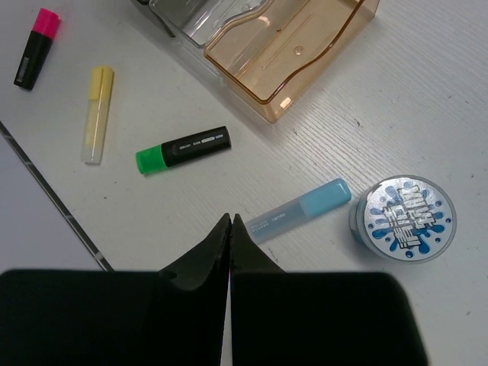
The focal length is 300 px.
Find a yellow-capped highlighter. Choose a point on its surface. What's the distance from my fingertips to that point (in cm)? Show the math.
Where the fingertips would meet: pixel (231, 220), depth ≈ 14.9 cm
Yellow-capped highlighter: pixel (102, 74), depth ≈ 35.0 cm
Ahead = object depth - fingertip depth = 35.0 - 14.9 = 20.1 cm
Right of the fingertips ≈ -16.1 cm
Down from the fingertips ≈ -15.0 cm
Straight-line distance = √(ahead² + right² + down²) = √(20.1² + (-16.1)² + (-15.0)²) = 29.8 cm
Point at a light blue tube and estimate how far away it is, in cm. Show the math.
Location: (332, 194)
Edges: (293, 200), (304, 223)
Apparent span = √((304 - 293)² + (223 - 200)²) = 25 px
Real span ≈ 2.4 cm
Distance = focal length · real span / apparent span = 300 · 2.4 / 25 = 28.8 cm
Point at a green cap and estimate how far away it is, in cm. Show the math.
Location: (149, 159)
Edges: (147, 149), (154, 172)
Apparent span = √((154 - 147)² + (172 - 149)²) = 24 px
Real span ≈ 2.6 cm
Distance = focal length · real span / apparent span = 300 · 2.6 / 24 = 32.5 cm
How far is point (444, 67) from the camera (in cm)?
28.0
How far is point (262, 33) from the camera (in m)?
0.326
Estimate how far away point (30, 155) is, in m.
0.379
